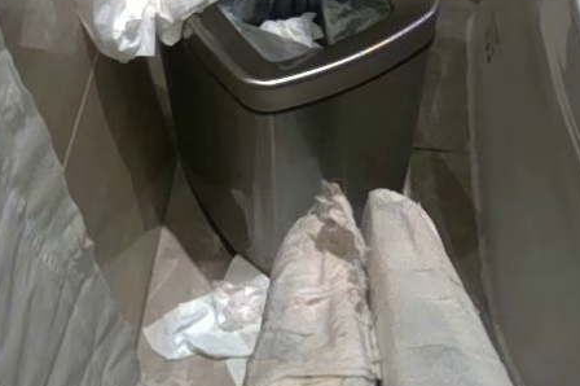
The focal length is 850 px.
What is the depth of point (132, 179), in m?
0.766
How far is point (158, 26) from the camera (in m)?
0.632
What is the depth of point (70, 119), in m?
0.603
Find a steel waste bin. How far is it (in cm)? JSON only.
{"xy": [294, 74], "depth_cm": 59.6}
